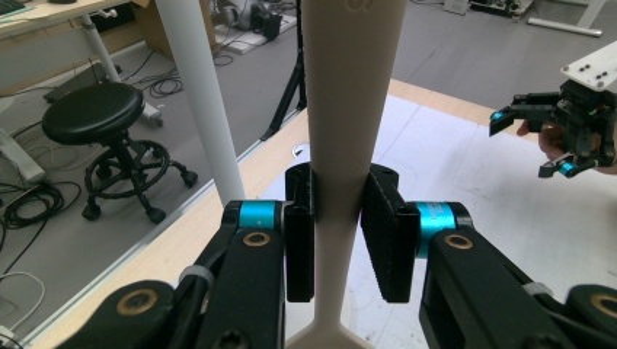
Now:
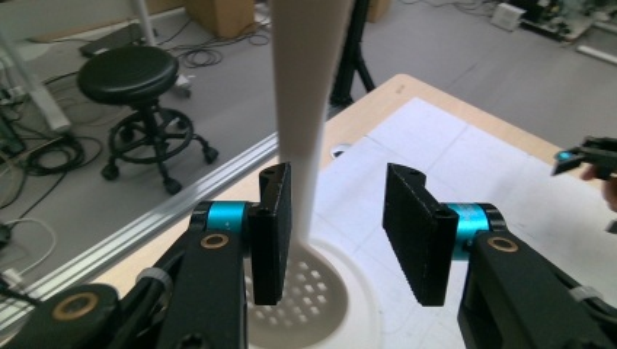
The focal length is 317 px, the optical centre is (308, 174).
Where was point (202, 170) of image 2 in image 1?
[184, 195]
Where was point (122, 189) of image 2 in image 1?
[106, 227]
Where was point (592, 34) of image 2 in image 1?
[539, 5]
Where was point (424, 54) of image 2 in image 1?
hidden
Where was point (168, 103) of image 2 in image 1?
[140, 136]
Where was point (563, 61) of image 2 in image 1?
[516, 35]
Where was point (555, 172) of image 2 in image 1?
[491, 132]
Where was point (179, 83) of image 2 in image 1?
[149, 114]
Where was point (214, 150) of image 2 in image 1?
[193, 173]
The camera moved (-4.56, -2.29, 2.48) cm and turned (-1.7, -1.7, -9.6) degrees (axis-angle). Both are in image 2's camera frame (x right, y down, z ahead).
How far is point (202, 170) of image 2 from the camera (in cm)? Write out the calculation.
Match in image 1: (184, 195)
Lens distortion: small
Corrected for the turn = (184, 195) rotated by (1.7, 1.7, 9.6) degrees = (194, 165)
Shift in x = 194 - 202 = -8 px, too small to triangulate
Depth ≈ 135.3 cm
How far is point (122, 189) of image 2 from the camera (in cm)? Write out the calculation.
Match in image 1: (106, 227)
Lens distortion: small
Corrected for the turn = (106, 227) rotated by (1.7, 1.7, 9.6) degrees = (114, 184)
Shift in x = 114 - 122 = -8 px, too small to triangulate
Depth ≈ 124.5 cm
